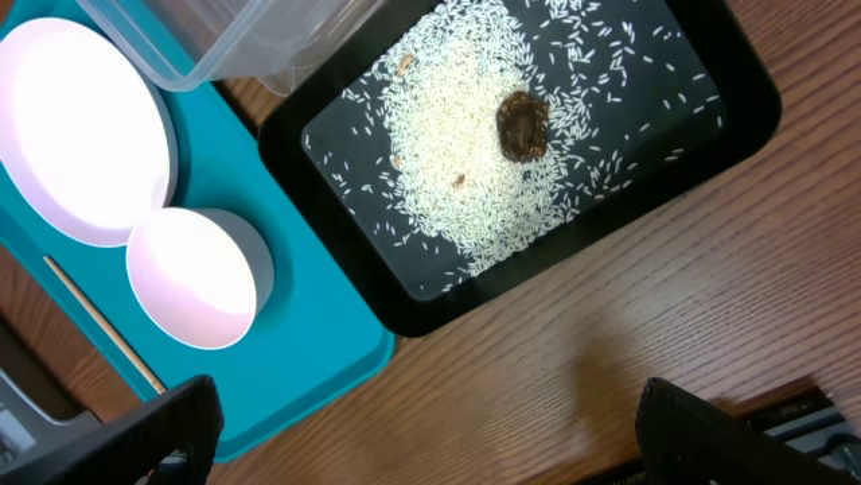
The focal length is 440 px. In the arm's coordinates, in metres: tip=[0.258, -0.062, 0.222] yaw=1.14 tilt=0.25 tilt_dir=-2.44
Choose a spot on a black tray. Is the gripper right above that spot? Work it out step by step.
Black tray: at (413, 311)
Going straight down, the gripper lands at: (504, 190)
Error right in the image ≈ -0.064 m
Error up in the image ≈ -0.100 m
Image right, in the arm's axes = (cos(yaw), sin(yaw)) = (cos(1.14), sin(1.14)) = (0.418, 0.909)
Image up, in the arm's axes = (-sin(yaw), cos(yaw)) = (-0.909, 0.418)
Move = error right × image right + error up × image up = -0.064 × (0.418, 0.909) + (-0.100) × (-0.909, 0.418) = (0.064, -0.100) m
New position = tip + move = (0.258, -0.062) + (0.064, -0.100) = (0.322, -0.162) m
Length of the move = √(0.064² + (-0.100)²) = 0.119 m
Lined up (within 0.02 m)? 0.119 ≥ 0.02, so no
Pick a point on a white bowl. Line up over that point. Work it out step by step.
White bowl: at (198, 257)
Going straight down, the gripper lands at: (504, 190)
Error right in the image ≈ -0.261 m
Error up in the image ≈ -0.073 m
Image right, in the arm's axes = (cos(yaw), sin(yaw)) = (cos(1.14), sin(1.14)) = (0.418, 0.909)
Image up, in the arm's axes = (-sin(yaw), cos(yaw)) = (-0.909, 0.418)
Move = error right × image right + error up × image up = -0.261 × (0.418, 0.909) + (-0.073) × (-0.909, 0.418) = (-0.043, -0.268) m
New position = tip + move = (0.258, -0.062) + (-0.043, -0.268) = (0.215, -0.330) m
Length of the move = √((-0.043)² + (-0.268)²) = 0.271 m
Already lined up (within 0.02 m)? 0.271 ≥ 0.02, so no
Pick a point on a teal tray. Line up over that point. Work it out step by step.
Teal tray: at (318, 344)
Going straight down, the gripper lands at: (504, 190)
Error right in the image ≈ -0.158 m
Error up in the image ≈ -0.151 m
Image right, in the arm's axes = (cos(yaw), sin(yaw)) = (cos(1.14), sin(1.14)) = (0.418, 0.909)
Image up, in the arm's axes = (-sin(yaw), cos(yaw)) = (-0.909, 0.418)
Move = error right × image right + error up × image up = -0.158 × (0.418, 0.909) + (-0.151) × (-0.909, 0.418) = (0.071, -0.207) m
New position = tip + move = (0.258, -0.062) + (0.071, -0.207) = (0.329, -0.269) m
Length of the move = √(0.071² + (-0.207)²) = 0.219 m
Already lined up (within 0.02 m)? 0.219 ≥ 0.02, so no
